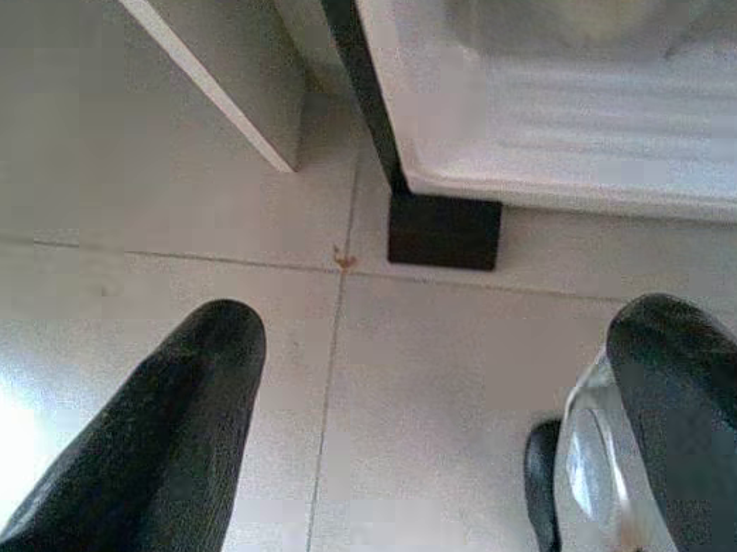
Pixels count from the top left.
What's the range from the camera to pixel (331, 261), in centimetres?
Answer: 60.3
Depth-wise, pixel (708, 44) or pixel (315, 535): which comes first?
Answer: pixel (708, 44)
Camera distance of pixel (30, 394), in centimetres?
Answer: 62.3
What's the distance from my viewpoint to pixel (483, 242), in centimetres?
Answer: 55.8
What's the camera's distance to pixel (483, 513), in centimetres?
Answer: 54.2
